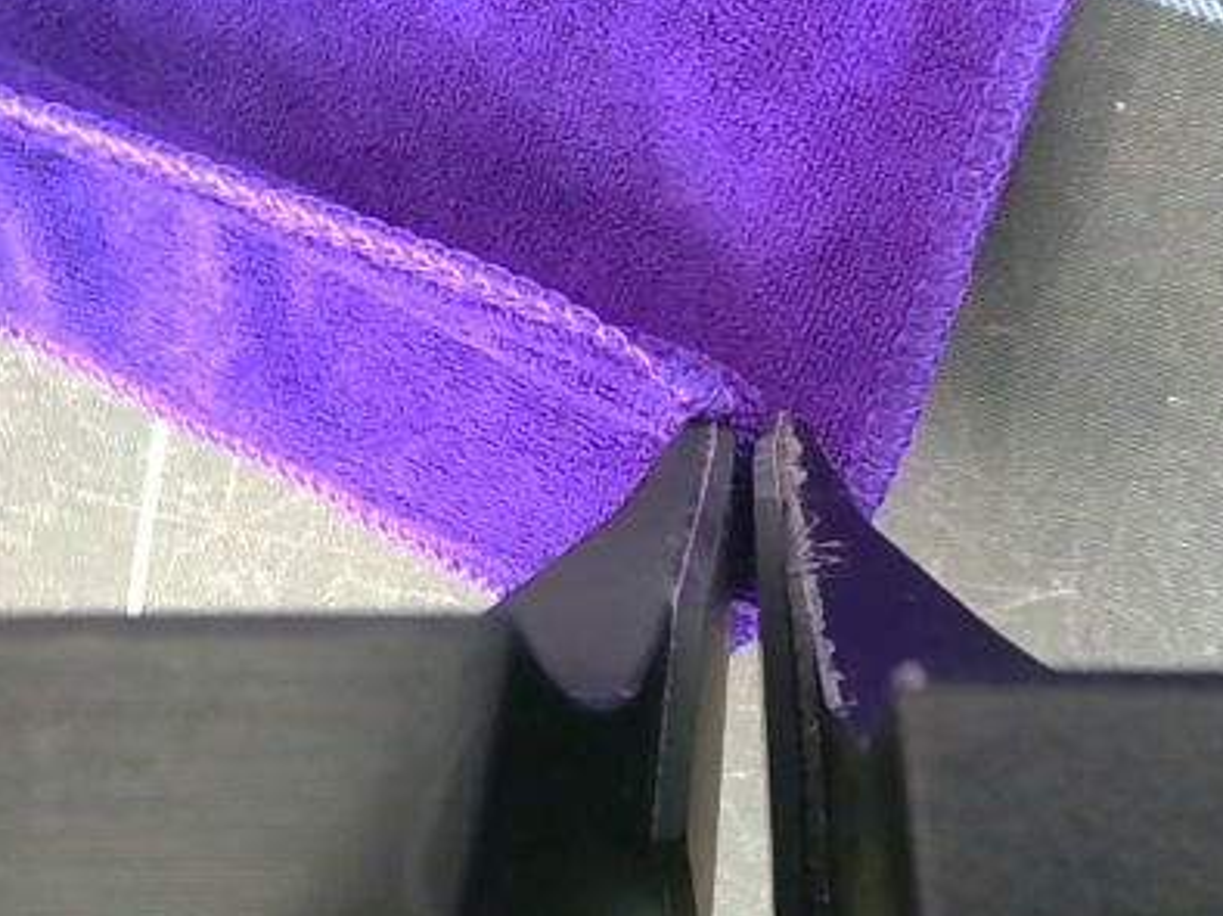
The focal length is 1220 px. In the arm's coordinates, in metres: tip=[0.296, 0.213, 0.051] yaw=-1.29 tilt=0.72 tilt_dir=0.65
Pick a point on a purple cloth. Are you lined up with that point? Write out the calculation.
Purple cloth: at (439, 20)
Going straight down, the gripper lands at: (802, 393)
Offset right in the picture ≈ -0.056 m
Offset up in the picture ≈ 0.052 m
Picture right, in the arm's axes = (cos(yaw), sin(yaw)) = (cos(-1.29), sin(-1.29)) = (0.277, -0.961)
Picture up, in the arm's axes = (-sin(yaw), cos(yaw)) = (0.961, 0.277)
Move = offset right * picture right + offset up * picture up = -0.056 * (0.277, -0.961) + 0.052 * (0.961, 0.277) = (0.034, 0.068) m
Target = tip + move = (0.296, 0.213) + (0.034, 0.068) = (0.330, 0.281) m
Length of the move = sqrt(0.034^2 + 0.068^2) = 0.076 m
Lined up (within 0.02 m)? 0.076 >= 0.02, so no
